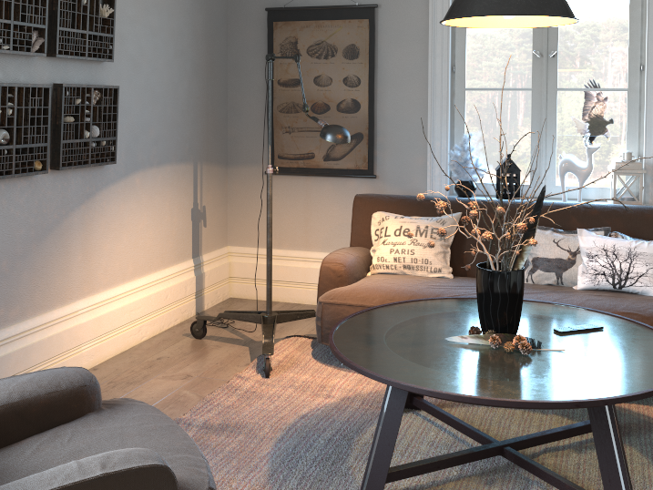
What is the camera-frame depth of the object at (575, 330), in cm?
314.7
